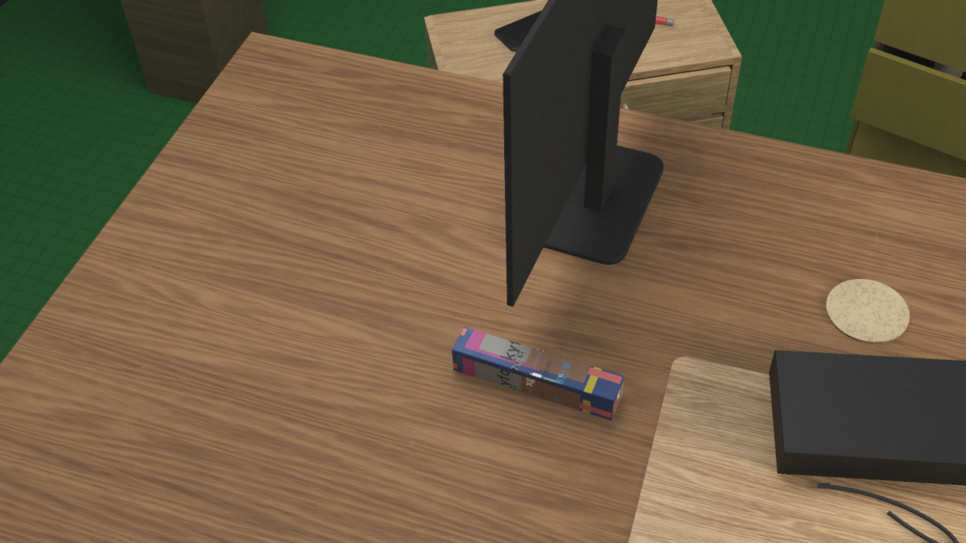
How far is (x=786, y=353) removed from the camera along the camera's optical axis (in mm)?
1406

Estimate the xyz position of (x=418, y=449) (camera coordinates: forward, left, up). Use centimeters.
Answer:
(138.7, 7.6, -20.9)

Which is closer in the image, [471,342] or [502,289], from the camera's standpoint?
[471,342]

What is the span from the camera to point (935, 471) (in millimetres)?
1319

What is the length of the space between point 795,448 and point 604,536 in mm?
236

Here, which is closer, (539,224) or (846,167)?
(539,224)

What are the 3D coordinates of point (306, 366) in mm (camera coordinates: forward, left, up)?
(1471, 220, -119)

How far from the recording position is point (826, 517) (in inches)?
51.71

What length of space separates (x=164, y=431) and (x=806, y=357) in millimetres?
770

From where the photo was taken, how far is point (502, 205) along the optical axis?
64.76 inches

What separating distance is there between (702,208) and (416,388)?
48.5 centimetres

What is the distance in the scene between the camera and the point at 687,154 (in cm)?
170.2

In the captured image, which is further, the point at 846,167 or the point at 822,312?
the point at 846,167

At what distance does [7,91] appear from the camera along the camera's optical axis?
2953 mm

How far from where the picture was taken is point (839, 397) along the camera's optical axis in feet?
4.470

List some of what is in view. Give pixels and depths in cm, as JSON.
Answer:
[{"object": "coaster", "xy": [867, 311], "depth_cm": 150.0}, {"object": "box", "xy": [538, 372], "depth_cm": 140.2}]

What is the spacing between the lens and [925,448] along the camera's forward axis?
4.315 feet

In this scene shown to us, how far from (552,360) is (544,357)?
1.0cm
